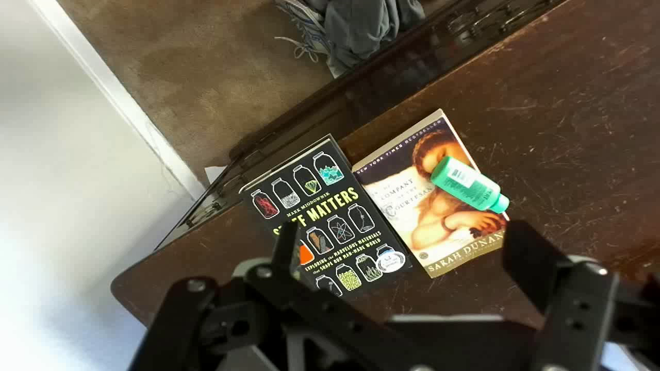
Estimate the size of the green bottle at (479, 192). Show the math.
Actual size ≈ 9.8 cm
Endpoints: (436, 166), (506, 208)
Apparent size = √((506 − 436)² + (208 − 166)²) = 82 px
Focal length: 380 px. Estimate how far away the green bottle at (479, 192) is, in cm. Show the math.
Distance = focal length × actual size ÷ apparent size = 380 × 9.8 ÷ 82 = 45.4 cm
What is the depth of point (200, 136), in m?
1.38
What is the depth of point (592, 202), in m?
0.50
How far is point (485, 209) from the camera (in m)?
0.49
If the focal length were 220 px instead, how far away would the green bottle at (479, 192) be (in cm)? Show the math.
Distance = focal length × actual size ÷ apparent size = 220 × 9.8 ÷ 82 = 26.3 cm
